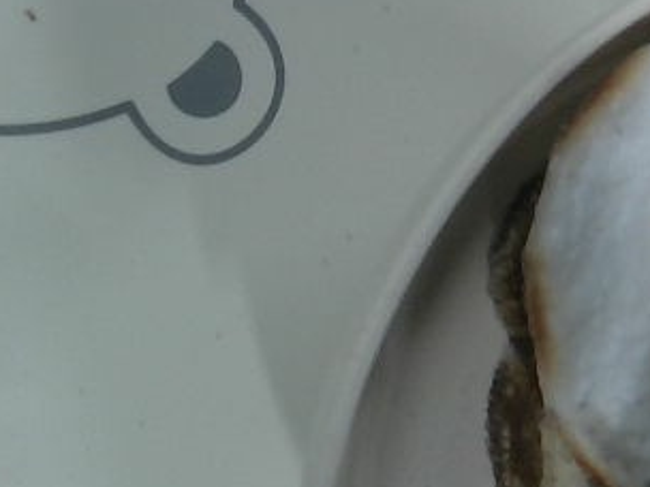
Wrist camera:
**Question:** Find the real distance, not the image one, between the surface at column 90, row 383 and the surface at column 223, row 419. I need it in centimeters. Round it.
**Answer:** approx. 3cm

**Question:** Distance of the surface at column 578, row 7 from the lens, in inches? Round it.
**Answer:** approx. 9in

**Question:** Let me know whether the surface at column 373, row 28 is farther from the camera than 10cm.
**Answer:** yes

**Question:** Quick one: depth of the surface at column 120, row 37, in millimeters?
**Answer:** approx. 191mm

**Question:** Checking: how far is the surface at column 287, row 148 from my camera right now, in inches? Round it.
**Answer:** approx. 8in

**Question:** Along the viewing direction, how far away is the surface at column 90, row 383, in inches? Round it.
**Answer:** approx. 8in

